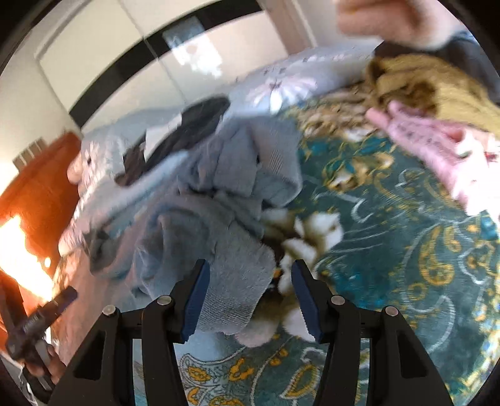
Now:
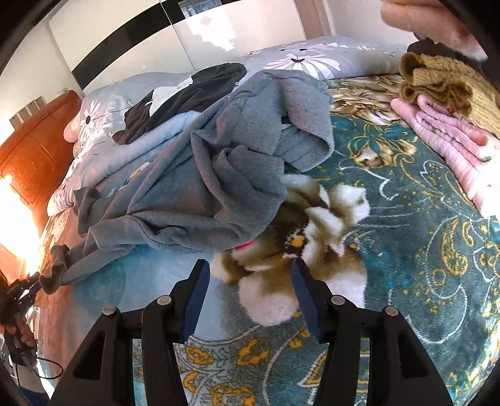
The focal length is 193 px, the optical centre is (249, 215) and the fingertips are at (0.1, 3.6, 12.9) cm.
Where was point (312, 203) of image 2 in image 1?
[288, 235]
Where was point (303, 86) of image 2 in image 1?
[269, 129]
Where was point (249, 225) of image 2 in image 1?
[232, 260]
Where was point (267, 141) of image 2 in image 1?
[244, 183]
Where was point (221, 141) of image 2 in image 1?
[203, 186]
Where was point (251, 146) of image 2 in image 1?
[230, 189]
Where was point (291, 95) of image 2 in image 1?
[260, 139]
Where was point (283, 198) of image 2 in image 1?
[262, 235]
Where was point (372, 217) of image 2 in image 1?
[345, 241]
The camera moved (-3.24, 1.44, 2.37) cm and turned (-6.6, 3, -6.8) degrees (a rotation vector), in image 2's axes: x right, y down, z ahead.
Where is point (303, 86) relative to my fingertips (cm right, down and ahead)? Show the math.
Match in image 1: (269, 129)
Lens distortion: too large to triangulate
Depth by eye ≈ 13.9 cm
Right of the camera ≈ 4.9 cm
Down from the camera ≈ -11.6 cm
From the fingertips = (right, down, depth) - fingertips = (4.9, -11.6, 13.9) - (0.1, 3.6, 12.9) = (4.8, -15.2, 1.0) cm
Is that point where the fingertips would close? no
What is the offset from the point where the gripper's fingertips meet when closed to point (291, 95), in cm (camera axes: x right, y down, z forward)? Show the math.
Match in image 1: (260, 139)
Lens distortion: too large to triangulate
Depth by eye ≈ 14.3 cm
Right of the camera ≈ 3.7 cm
Down from the camera ≈ -10.6 cm
From the fingertips = (right, down, depth) - fingertips = (3.7, -10.6, 14.3) - (0.1, 3.6, 12.9) = (3.6, -14.2, 1.4) cm
Is that point where the fingertips would close? no
